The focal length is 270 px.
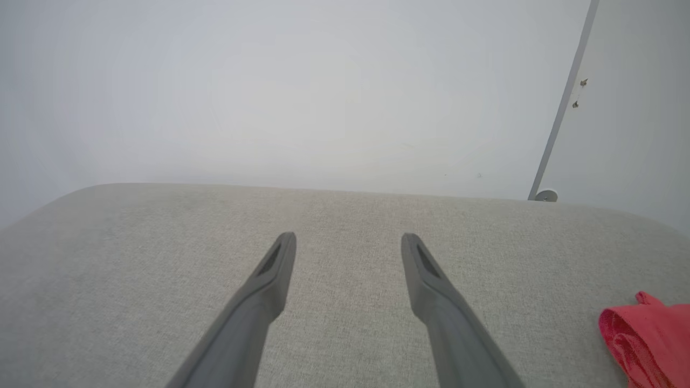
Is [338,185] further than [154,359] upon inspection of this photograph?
Yes

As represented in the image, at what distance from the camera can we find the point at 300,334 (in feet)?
0.715

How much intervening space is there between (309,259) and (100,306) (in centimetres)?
21.2

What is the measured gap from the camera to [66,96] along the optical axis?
2.023ft

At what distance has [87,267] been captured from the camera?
308mm

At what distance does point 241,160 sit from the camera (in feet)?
2.079

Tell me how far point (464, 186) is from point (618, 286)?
339mm

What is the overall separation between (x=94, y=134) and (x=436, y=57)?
0.829m

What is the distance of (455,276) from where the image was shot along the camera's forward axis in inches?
10.11

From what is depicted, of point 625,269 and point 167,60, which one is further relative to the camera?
point 167,60

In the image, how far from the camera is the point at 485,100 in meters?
0.465

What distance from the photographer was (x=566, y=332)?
20.6 cm

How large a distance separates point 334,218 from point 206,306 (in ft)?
0.558

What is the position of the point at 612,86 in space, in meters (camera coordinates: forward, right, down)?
(0.429, 0.453, -0.183)

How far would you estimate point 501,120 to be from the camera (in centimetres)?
47.6

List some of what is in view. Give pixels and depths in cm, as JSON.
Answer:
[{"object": "grey panel", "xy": [636, 107], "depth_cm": 44.1}]

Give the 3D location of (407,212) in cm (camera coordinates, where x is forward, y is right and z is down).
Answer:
(35.5, 8.5, 2.4)

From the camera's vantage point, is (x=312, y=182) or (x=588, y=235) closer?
(x=588, y=235)
